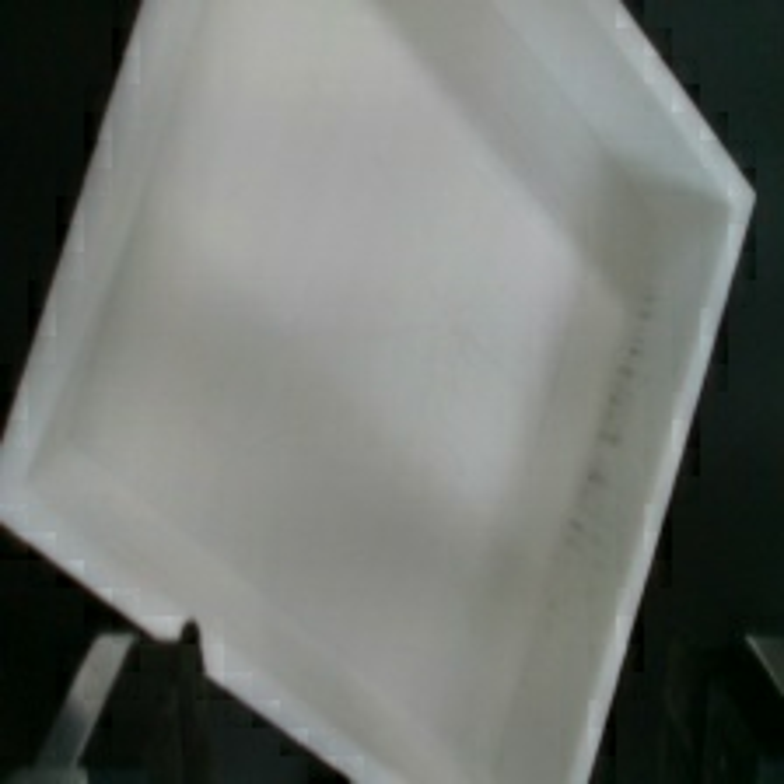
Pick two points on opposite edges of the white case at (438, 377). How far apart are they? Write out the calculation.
Real span ≈ 12.3 cm
Edge pixels: (59, 268), (681, 448)
Span in pixels = sqrt((681 - 59)^2 + (448 - 268)^2) = 648 px
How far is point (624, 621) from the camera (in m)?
0.12
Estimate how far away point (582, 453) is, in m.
0.14
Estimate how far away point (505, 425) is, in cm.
13.5
